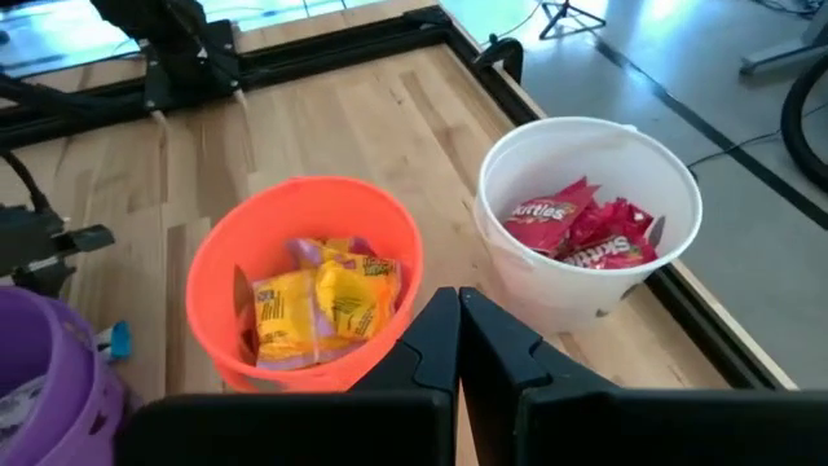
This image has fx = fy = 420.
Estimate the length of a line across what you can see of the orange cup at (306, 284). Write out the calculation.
Physical size ≈ 13.8 cm
Opposite edges: (186, 284), (419, 284)
Size in the image = 419 - 186 = 233 px
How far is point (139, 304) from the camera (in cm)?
38.0
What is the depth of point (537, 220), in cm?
32.1
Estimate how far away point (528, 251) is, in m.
0.254
